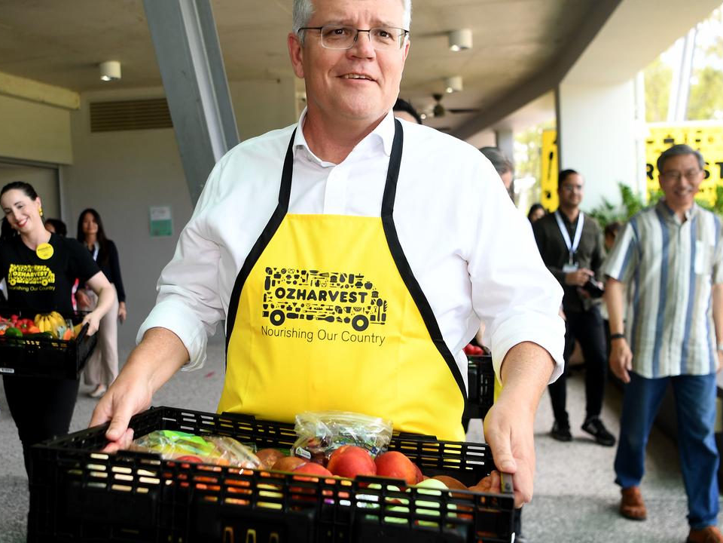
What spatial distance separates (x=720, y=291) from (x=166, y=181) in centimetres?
856

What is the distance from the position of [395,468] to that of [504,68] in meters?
10.8

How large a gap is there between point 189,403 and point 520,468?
6.23m

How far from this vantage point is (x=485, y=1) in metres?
7.47

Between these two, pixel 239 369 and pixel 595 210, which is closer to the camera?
pixel 239 369

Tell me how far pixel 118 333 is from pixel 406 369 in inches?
404

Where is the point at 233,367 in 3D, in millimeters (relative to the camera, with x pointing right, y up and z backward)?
(-278, -210, -1619)

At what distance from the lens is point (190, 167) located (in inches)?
170

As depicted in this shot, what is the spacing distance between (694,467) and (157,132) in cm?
907

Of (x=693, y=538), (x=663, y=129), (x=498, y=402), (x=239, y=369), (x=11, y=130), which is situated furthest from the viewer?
(x=11, y=130)

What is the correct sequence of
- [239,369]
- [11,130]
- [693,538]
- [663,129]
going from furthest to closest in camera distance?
[11,130], [663,129], [693,538], [239,369]

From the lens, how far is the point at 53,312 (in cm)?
418

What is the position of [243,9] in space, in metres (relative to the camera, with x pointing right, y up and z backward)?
(-1.15, 2.57, -7.27)

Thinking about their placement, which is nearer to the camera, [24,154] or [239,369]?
[239,369]

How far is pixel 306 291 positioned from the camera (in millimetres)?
1503

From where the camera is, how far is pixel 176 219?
11031 millimetres

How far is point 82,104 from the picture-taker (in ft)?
36.8

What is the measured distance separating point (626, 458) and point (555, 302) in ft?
10.3

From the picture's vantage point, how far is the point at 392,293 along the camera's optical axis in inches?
58.4

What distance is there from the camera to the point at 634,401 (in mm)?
4148

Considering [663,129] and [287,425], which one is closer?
[287,425]

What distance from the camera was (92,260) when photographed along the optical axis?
4548 mm

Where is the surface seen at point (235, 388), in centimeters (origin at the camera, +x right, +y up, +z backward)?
(-27, -26, -162)
